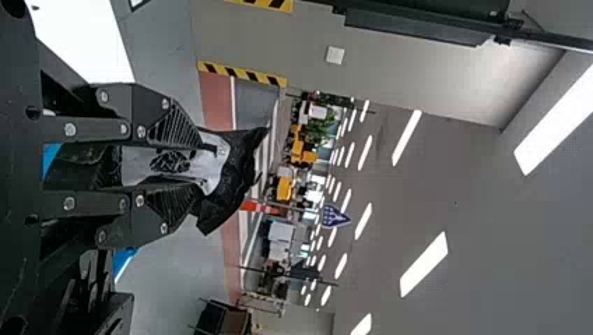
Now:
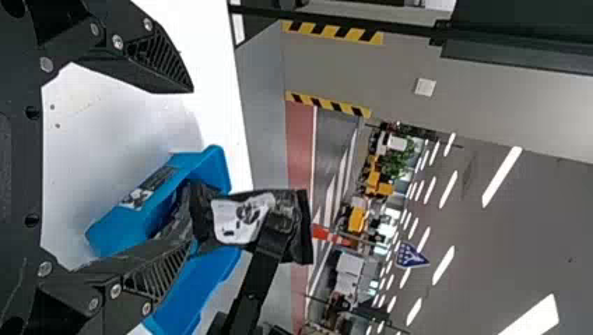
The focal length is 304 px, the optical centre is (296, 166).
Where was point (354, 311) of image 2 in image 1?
[288, 275]
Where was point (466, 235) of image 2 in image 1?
[381, 192]
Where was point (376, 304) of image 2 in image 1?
[309, 265]
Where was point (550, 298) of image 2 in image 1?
[442, 235]
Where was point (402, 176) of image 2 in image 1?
[324, 144]
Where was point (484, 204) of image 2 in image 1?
[394, 163]
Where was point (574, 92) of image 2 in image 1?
[454, 60]
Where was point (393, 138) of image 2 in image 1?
[314, 107]
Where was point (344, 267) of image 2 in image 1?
[276, 235]
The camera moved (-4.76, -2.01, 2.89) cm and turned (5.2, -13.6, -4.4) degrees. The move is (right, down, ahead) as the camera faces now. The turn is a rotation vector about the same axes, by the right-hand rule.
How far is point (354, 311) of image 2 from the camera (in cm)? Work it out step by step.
Match in image 1: (288, 275)
Lens distortion: small
With the camera's turn undone = (288, 275) rotated by (-5.2, 13.6, 4.4) degrees = (352, 312)
Parallax in x = 352 - 354 = -2 px, too small to triangulate
Depth ≈ 724.2 cm
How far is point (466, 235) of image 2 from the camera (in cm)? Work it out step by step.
Match in image 1: (381, 192)
Lens distortion: small
With the camera's turn undone = (381, 192) rotated by (-5.2, 13.6, 4.4) degrees = (464, 235)
Parallax in x = 464 - 466 = -2 px, too small to triangulate
Depth ≈ 510.7 cm
